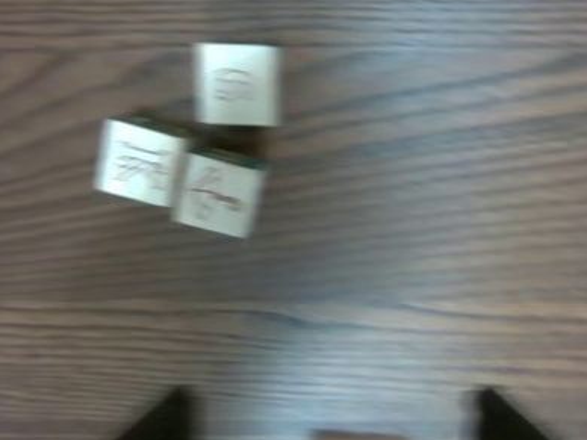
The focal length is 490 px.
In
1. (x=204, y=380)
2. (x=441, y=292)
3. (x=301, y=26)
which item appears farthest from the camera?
(x=204, y=380)

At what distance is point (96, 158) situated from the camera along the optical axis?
0.237 m

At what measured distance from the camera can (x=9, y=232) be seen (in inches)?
9.81

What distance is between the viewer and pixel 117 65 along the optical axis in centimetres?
22.6

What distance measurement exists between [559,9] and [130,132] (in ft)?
0.616

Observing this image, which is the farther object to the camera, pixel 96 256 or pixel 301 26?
pixel 96 256

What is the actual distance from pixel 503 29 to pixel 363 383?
0.186 metres

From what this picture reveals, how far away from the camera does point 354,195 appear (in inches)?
9.19

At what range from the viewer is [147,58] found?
224 millimetres

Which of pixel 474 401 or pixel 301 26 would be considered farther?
pixel 474 401

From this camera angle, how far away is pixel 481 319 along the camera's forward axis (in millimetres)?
246

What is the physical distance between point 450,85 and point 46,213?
0.655ft

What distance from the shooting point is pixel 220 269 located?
0.811 feet

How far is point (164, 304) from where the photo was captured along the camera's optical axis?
0.254 metres

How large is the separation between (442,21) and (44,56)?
17.6 centimetres

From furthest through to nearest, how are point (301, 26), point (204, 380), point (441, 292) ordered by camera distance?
point (204, 380) → point (441, 292) → point (301, 26)

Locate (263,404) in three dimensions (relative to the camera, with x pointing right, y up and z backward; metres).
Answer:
(-0.016, -0.101, -0.266)

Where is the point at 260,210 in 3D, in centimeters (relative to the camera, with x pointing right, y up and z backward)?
(-1.5, 0.4, -23.8)

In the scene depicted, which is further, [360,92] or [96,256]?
[96,256]

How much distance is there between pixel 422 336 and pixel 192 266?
12.3 centimetres

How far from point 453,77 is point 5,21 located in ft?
0.648

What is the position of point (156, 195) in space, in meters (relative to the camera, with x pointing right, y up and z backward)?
(-0.056, 0.010, -0.207)

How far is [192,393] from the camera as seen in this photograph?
26.7 centimetres
